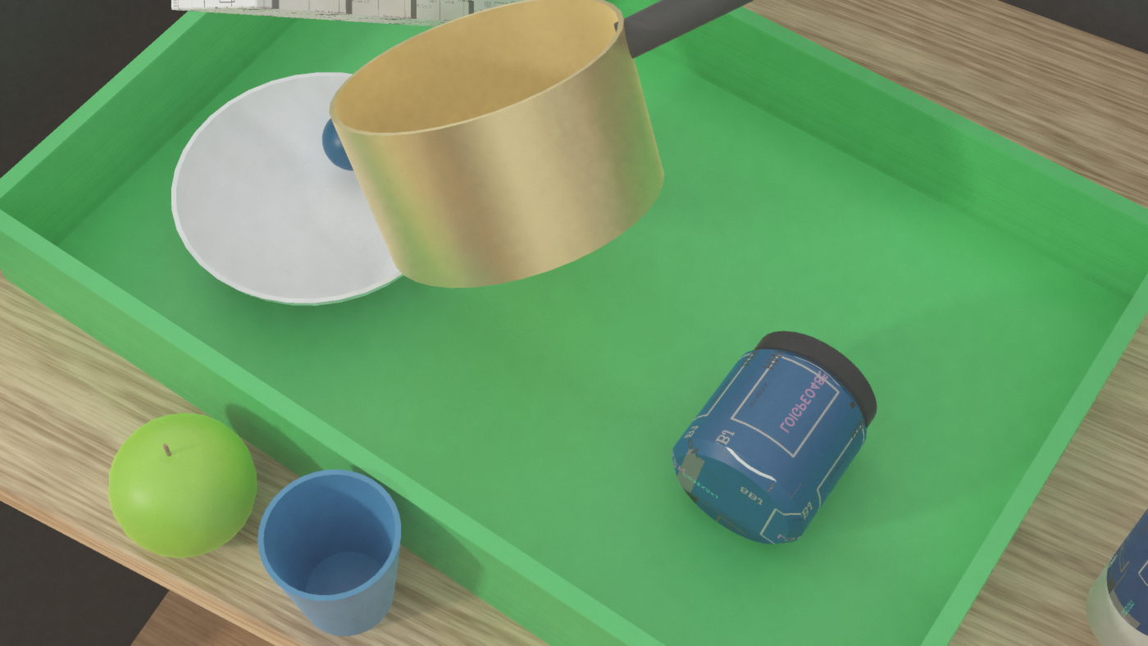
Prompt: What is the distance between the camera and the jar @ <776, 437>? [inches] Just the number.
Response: 32.9

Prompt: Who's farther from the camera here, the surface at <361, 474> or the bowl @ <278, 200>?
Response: bowl @ <278, 200>

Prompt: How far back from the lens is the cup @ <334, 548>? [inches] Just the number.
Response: 34.8

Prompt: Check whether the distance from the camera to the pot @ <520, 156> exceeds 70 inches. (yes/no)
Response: no

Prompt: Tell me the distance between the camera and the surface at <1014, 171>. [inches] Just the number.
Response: 37.8

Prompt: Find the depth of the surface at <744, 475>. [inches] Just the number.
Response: 32.7

